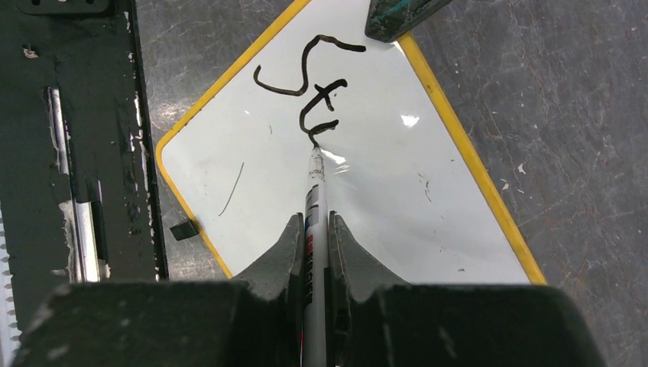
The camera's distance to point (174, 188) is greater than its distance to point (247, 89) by 6.3 cm.
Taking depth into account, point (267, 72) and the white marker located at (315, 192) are 8.0 cm apart.
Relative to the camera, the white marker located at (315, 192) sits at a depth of 15.5 cm.
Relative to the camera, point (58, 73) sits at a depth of 27.4 cm.
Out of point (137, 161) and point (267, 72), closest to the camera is point (267, 72).
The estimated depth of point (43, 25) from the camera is 27.1 cm.
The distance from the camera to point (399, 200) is 18.3 cm.
